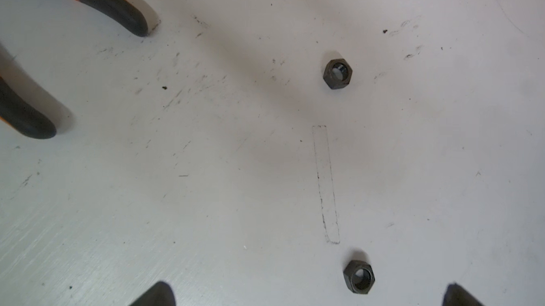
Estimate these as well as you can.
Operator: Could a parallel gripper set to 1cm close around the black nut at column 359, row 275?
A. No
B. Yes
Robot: A. No
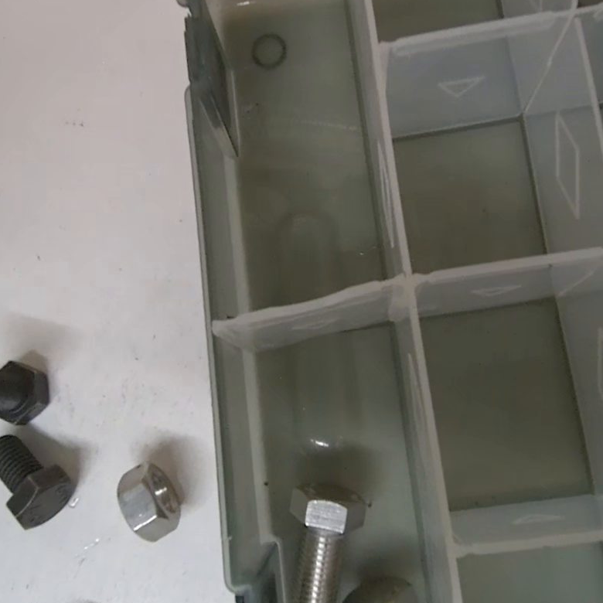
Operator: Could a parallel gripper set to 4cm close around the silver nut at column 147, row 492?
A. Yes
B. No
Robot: A. Yes
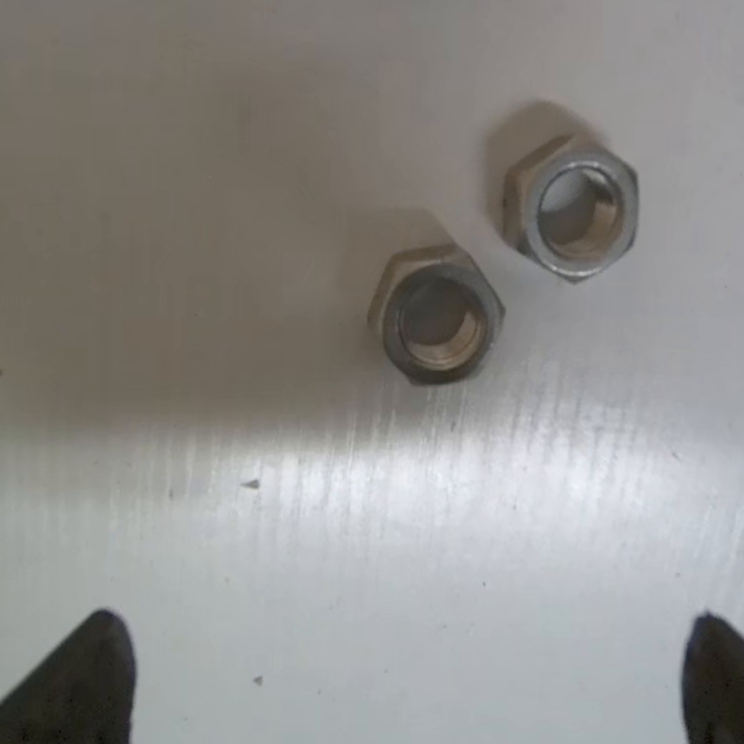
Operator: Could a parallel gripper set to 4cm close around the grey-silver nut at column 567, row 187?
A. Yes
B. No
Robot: A. Yes
